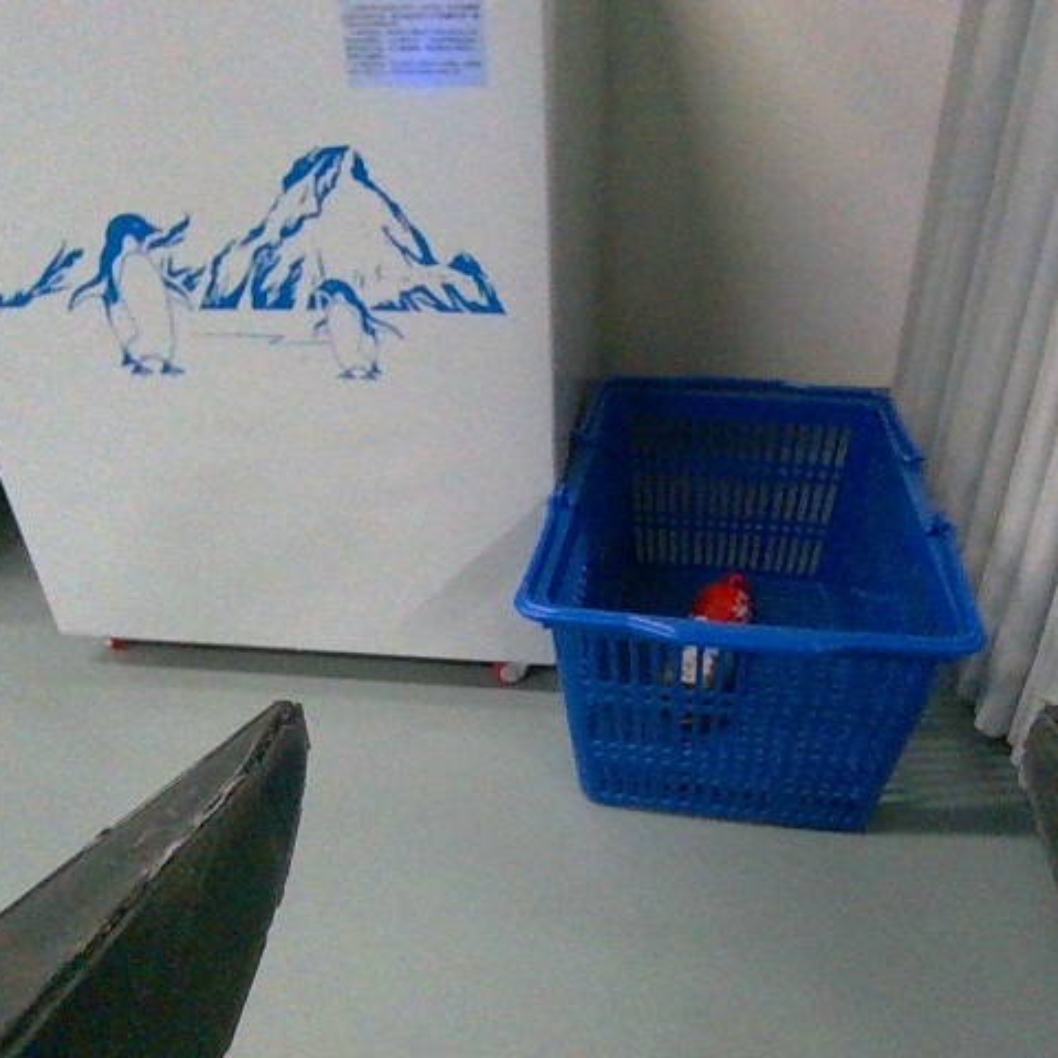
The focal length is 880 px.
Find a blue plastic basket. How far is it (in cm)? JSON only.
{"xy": [730, 715], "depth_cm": 71.1}
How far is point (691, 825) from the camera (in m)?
0.777
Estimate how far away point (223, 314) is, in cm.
69.5
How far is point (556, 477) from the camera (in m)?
0.772
